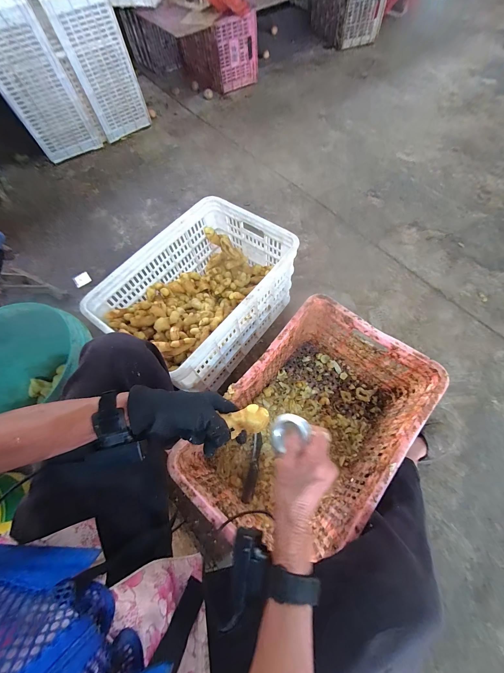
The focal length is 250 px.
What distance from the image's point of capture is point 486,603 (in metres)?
0.547

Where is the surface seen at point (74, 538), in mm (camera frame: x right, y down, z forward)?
(-227, 258, 319)

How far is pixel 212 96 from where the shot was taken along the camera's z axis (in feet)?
5.142

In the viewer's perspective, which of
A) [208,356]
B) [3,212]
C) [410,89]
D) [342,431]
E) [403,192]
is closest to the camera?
[208,356]

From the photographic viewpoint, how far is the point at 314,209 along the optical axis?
1119 mm

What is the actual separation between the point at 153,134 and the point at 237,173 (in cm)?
67.5

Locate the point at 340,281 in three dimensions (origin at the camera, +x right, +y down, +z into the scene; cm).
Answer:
(34.6, -21.1, 95.8)

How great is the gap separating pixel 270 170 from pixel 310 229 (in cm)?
42.3

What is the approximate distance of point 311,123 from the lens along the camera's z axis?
1.453 meters

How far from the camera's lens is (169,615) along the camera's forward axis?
303 millimetres

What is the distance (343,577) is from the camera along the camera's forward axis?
0.328 meters

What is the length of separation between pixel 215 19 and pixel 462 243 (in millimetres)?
1585

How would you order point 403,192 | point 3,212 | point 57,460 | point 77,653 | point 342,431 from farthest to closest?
1. point 3,212
2. point 403,192
3. point 342,431
4. point 57,460
5. point 77,653

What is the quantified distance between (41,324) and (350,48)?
2.533 m

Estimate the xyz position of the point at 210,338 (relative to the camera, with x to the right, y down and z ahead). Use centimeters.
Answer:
(-9.6, 0.5, 59.0)

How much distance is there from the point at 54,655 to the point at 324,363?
0.749 metres

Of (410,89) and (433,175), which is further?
(410,89)

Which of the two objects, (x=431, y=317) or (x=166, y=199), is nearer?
(x=431, y=317)

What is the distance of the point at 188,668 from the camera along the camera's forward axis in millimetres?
289

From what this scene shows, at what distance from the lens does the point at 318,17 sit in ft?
5.914

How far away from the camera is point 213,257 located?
37.52 inches

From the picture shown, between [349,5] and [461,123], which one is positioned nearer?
[461,123]

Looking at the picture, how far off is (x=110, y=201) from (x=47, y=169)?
19.36 inches
